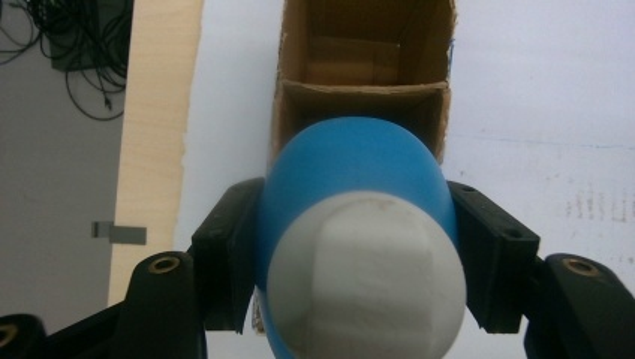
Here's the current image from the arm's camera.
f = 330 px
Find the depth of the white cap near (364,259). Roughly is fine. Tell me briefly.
Its depth is about 2 inches.
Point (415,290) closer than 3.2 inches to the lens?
Yes
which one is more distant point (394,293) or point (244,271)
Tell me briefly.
Farther: point (244,271)
